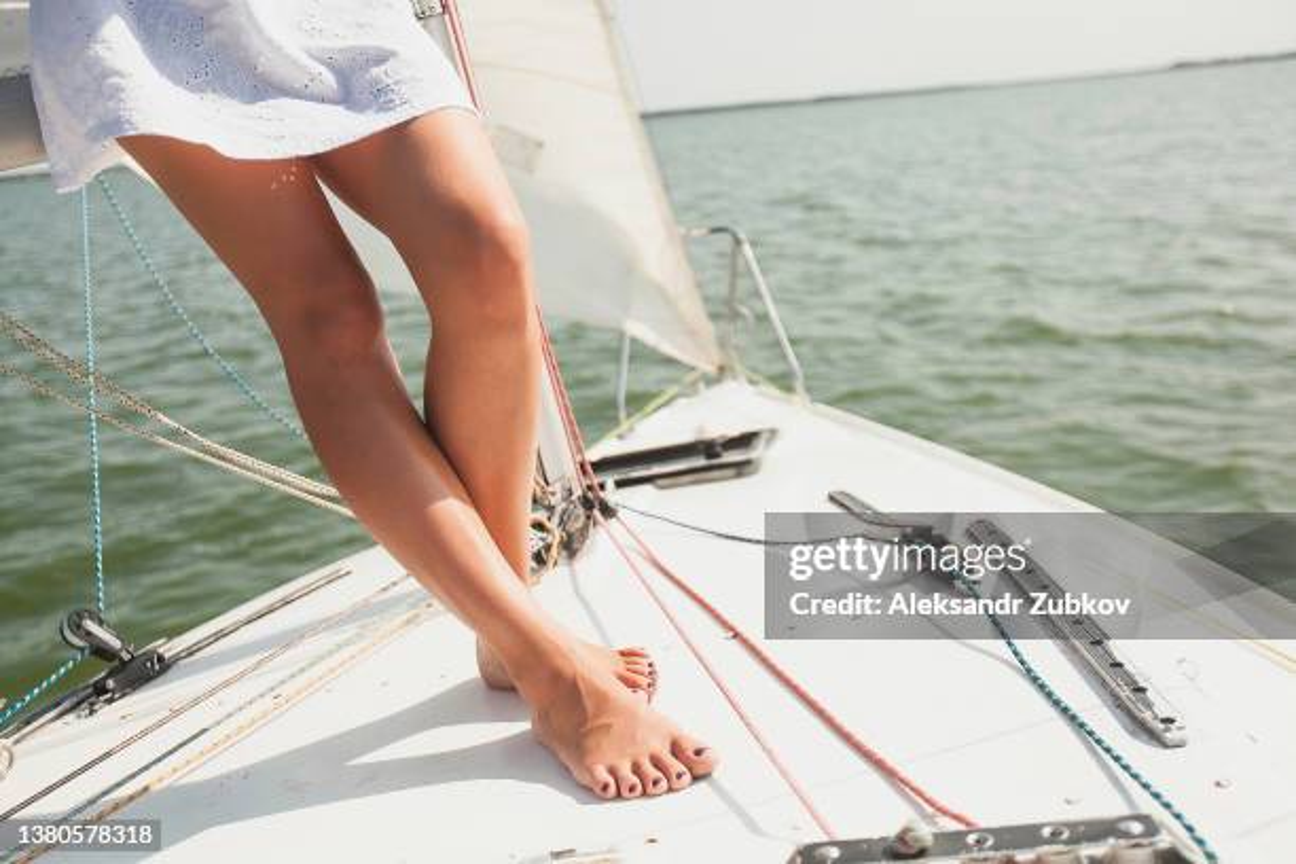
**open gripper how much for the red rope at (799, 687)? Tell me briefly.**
A grasp on the red rope at (799, 687) requires a jaw opening of about 0.01 m.

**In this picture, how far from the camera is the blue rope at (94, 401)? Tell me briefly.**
The distance between the lens and the blue rope at (94, 401) is 1.87 m.

